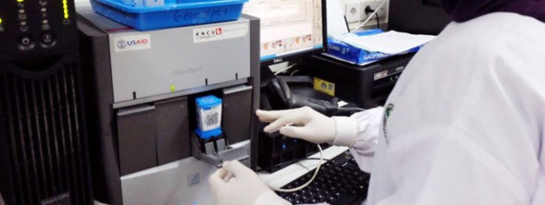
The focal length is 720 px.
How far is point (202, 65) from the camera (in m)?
1.211
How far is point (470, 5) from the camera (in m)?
0.989
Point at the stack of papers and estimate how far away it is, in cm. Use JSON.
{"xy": [373, 45], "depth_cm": 176.5}
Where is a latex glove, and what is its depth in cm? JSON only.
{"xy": [300, 124], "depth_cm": 138.9}
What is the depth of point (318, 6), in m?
1.714
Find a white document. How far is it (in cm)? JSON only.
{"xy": [386, 42], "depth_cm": 183.6}
